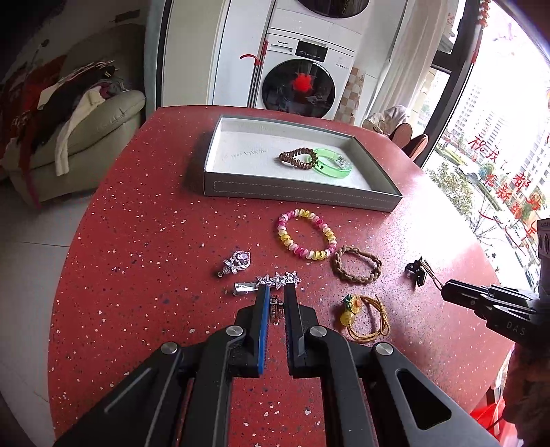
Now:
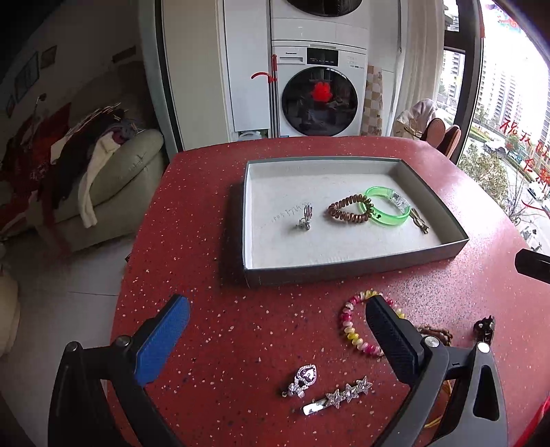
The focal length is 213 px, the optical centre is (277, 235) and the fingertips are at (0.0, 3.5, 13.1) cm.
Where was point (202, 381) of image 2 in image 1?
[149, 261]
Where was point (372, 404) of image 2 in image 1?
[301, 300]
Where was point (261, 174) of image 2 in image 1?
[230, 127]
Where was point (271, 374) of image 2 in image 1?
[211, 257]
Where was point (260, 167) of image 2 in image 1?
[230, 121]
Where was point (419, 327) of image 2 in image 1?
[346, 247]
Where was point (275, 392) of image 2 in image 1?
[212, 273]
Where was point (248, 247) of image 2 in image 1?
[210, 164]
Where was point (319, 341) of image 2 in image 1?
[255, 238]
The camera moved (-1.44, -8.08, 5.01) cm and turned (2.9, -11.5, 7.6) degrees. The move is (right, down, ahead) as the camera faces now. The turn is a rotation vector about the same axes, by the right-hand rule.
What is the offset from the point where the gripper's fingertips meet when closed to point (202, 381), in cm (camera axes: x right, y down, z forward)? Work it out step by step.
In image 1: (149, 261)
Lens distortion: too large to triangulate
Depth by eye: about 14.7 cm
Right of the camera: about -6.6 cm
Down from the camera: about 12.9 cm
From the fingertips = (right, down, depth) - fingertips = (-6.6, 12.9, 14.7) - (0.0, 3.5, 13.1) = (-6.6, 9.4, 1.6) cm
Between the fingers? no
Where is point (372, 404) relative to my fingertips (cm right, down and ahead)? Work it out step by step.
In image 1: (301, 300)
Lens distortion: too large to triangulate
Depth by eye: about 12.3 cm
Right of the camera: about 8.1 cm
Down from the camera: about 14.3 cm
From the fingertips = (right, down, depth) - fingertips = (8.1, 14.3, 12.3) - (0.0, 3.5, 13.1) = (8.1, 10.8, -0.8) cm
Between the fingers? no
